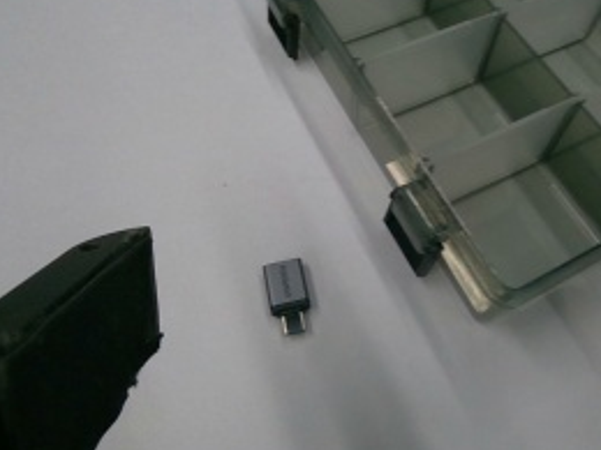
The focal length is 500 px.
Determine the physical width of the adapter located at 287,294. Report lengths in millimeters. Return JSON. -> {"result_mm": 14}
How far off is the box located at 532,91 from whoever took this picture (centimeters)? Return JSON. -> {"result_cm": 19.8}
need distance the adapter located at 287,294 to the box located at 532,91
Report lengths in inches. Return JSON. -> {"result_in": 4.8}
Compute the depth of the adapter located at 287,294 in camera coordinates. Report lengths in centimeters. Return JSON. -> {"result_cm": 17.9}
